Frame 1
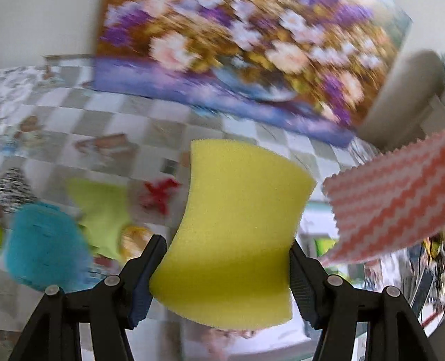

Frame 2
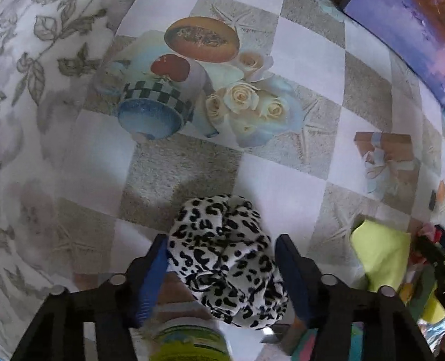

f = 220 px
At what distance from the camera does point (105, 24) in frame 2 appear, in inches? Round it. 5 inches
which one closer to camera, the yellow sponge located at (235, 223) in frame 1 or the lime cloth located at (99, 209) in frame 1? the yellow sponge
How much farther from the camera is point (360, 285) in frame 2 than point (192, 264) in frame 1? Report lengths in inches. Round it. 3 inches
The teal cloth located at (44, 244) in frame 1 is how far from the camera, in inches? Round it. 5 inches
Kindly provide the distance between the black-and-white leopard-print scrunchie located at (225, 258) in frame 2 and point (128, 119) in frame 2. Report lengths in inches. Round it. 4 inches
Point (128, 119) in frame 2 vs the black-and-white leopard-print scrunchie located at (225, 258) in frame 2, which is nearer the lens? the black-and-white leopard-print scrunchie located at (225, 258) in frame 2
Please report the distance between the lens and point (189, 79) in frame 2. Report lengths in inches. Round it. 5 inches
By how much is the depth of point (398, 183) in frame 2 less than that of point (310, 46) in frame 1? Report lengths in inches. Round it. 6 inches
